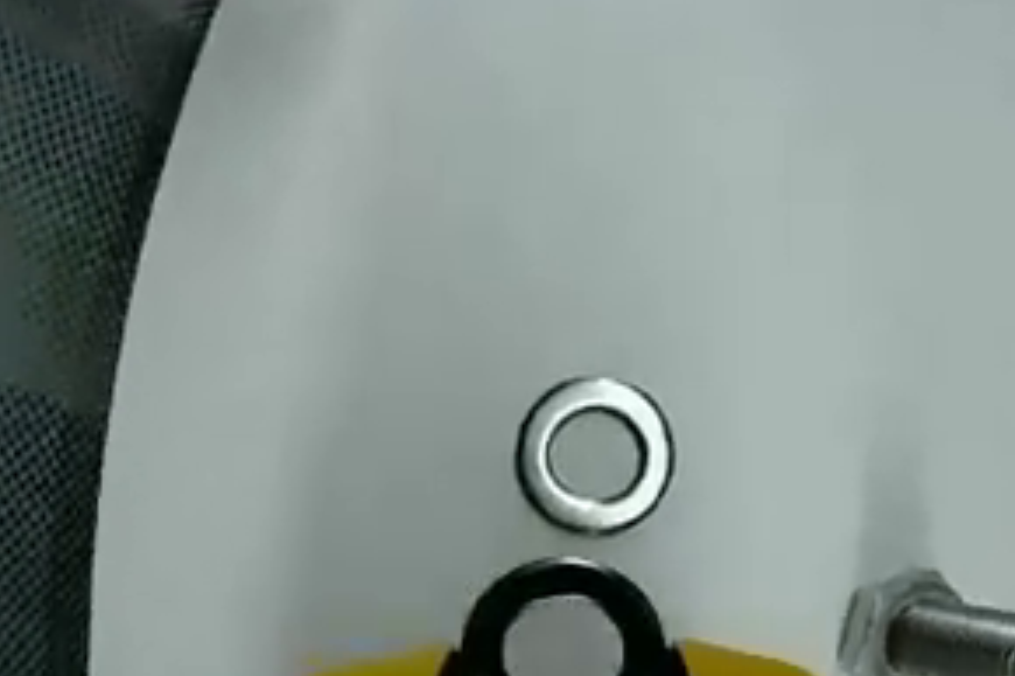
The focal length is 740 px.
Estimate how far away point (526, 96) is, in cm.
20.1
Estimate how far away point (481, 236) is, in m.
0.190
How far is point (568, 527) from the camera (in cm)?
16.8
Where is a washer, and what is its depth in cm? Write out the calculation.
Pixel: (596, 397)
Endpoints: (519, 457), (673, 457)
Size in the image = 673 - 519 = 154 px
Physical size ≈ 3.6 cm
Distance = focal length × physical size / size in the image = 740 × 3.6 / 154 = 17.3 cm
